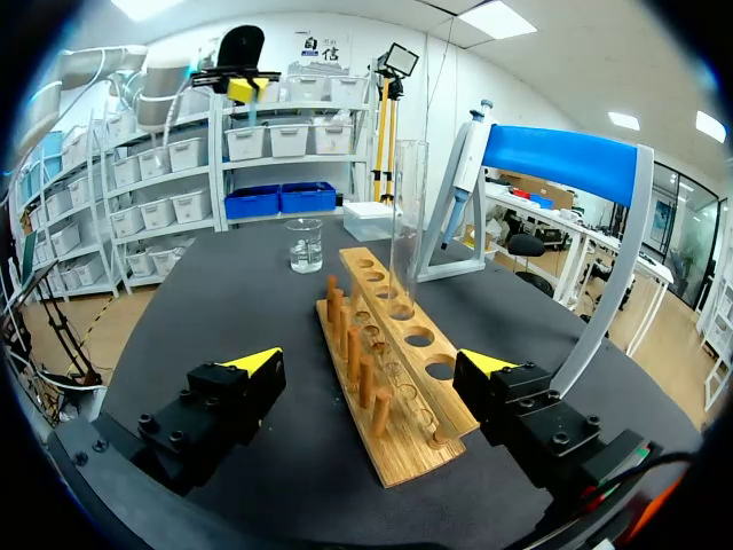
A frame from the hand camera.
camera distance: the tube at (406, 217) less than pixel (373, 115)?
Yes.

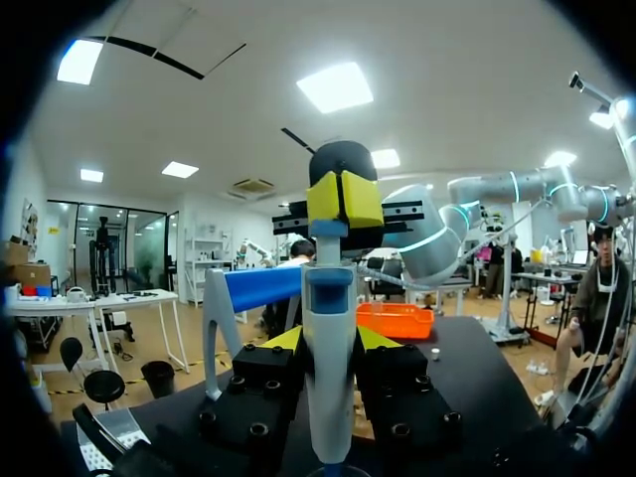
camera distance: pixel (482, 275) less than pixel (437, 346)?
No.

